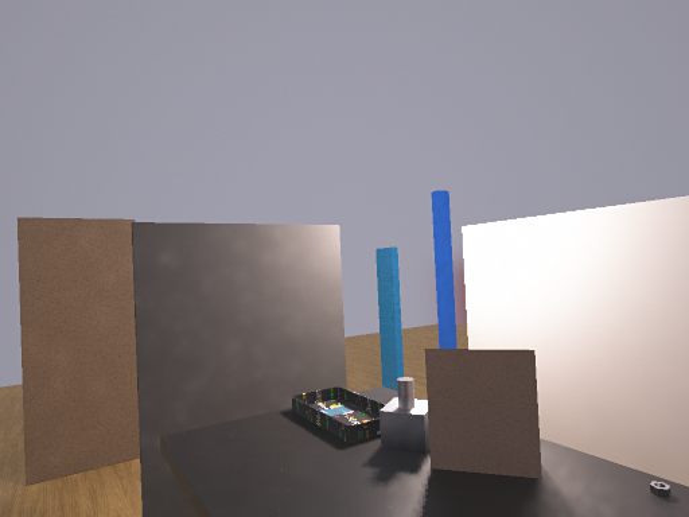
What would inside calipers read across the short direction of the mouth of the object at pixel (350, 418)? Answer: Approx. 0.118 metres
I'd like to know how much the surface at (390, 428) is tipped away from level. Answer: Approx. 90°
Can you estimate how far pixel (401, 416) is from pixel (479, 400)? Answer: Approx. 0.145 metres
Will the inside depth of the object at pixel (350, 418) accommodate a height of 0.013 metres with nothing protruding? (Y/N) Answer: Y
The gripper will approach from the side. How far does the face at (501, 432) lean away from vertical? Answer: Approx. 0°
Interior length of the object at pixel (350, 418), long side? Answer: Approx. 0.236 metres
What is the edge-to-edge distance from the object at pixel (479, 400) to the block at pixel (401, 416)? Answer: Approx. 0.011 metres
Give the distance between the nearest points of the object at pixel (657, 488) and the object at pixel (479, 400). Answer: Approx. 0.127 metres
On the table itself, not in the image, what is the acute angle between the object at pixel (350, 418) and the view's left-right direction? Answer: Approx. 58°
